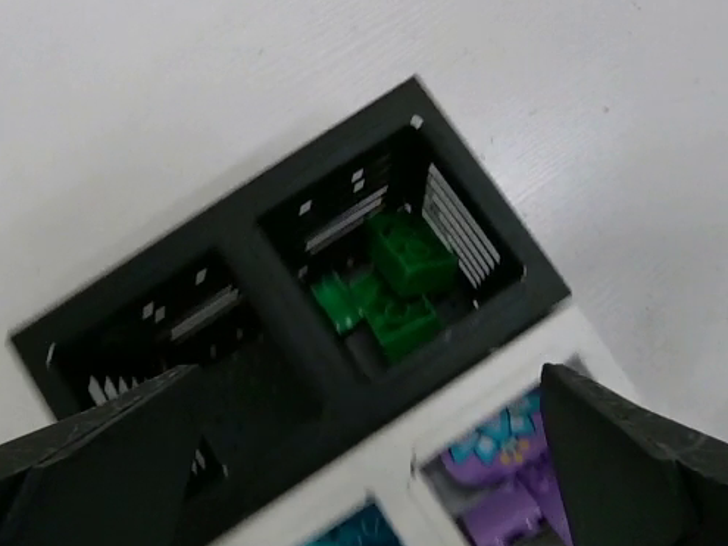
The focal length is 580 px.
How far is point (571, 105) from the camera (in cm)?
36.3
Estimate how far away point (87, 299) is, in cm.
21.8
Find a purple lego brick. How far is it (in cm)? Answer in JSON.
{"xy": [506, 518], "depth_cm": 25.0}
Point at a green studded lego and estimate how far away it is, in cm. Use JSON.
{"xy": [411, 258], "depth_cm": 28.9}
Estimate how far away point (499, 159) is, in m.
0.36
